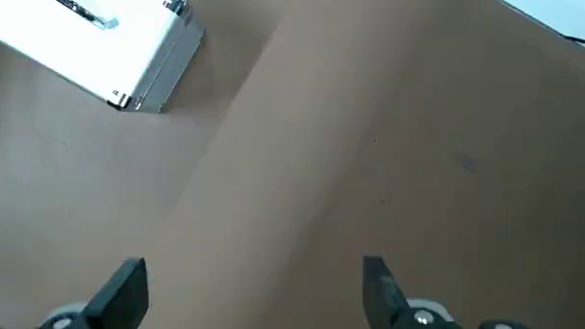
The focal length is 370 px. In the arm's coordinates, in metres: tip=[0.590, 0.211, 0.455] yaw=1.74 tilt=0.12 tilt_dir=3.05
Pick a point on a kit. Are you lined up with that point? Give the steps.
Kit: at (85, 5)
Going straight down, the gripper lands at: (266, 163)
Gap right in the image: about -0.209 m
Gap up in the image: about 0.202 m
Image right, in the arm's axes = (cos(yaw), sin(yaw)) = (cos(1.74), sin(1.74)) = (-0.168, 0.986)
Image up, in the arm's axes = (-sin(yaw), cos(yaw)) = (-0.986, -0.168)
Move = gap right * image right + gap up * image up = -0.209 * (-0.168, 0.986) + 0.202 * (-0.986, -0.168) = (-0.164, -0.240) m
Target = tip + move = (0.590, 0.211) + (-0.164, -0.240) = (0.426, -0.029) m
Distance to move = sqrt((-0.164)^2 + (-0.240)^2) = 0.291 m
Lined up (within 0.02 m)? 0.291 >= 0.02, so no
